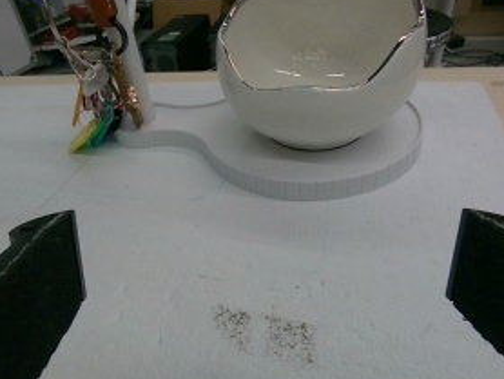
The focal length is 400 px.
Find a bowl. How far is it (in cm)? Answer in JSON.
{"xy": [319, 75], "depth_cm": 31.1}
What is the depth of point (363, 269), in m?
0.210
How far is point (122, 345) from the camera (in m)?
0.193
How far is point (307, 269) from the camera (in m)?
0.215
